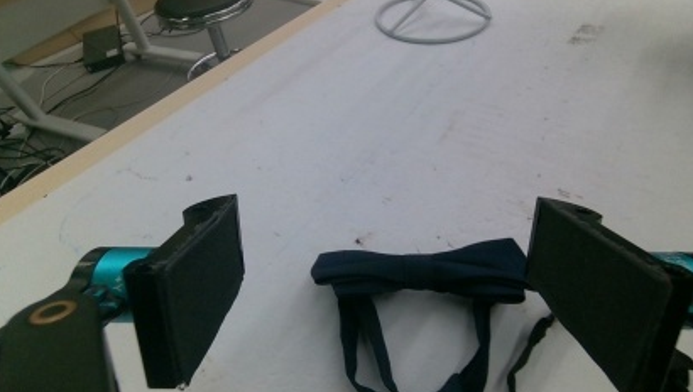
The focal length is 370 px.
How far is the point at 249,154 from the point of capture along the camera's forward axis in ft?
1.035

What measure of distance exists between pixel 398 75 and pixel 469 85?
0.232 ft

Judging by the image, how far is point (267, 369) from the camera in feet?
0.647

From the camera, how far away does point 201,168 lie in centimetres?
31.0

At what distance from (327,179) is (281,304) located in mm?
104

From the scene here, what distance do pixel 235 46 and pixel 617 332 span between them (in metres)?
2.059

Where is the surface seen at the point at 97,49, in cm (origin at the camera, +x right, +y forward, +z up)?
(-128.6, 188.8, 75.5)

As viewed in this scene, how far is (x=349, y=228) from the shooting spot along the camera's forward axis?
0.253m

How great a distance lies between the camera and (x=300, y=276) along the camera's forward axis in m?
0.233

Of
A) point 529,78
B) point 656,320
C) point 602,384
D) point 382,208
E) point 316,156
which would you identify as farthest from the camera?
point 529,78

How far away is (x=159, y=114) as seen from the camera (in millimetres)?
398

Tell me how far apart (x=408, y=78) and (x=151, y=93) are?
5.361ft

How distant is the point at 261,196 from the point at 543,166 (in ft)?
0.700

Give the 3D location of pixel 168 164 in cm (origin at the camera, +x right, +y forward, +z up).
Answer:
(-15.4, 31.8, 2.7)

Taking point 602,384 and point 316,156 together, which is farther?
point 316,156

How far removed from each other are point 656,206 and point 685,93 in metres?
0.146

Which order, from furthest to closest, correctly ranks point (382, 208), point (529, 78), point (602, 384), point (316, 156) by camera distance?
point (529, 78), point (316, 156), point (382, 208), point (602, 384)

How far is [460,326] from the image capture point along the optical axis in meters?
0.201

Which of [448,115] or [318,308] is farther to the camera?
[448,115]

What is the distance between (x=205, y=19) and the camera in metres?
1.140

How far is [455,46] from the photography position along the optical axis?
15.67 inches

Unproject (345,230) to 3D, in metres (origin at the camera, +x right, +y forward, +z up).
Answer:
(-0.001, 0.252, -0.024)

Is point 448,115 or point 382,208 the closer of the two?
point 382,208
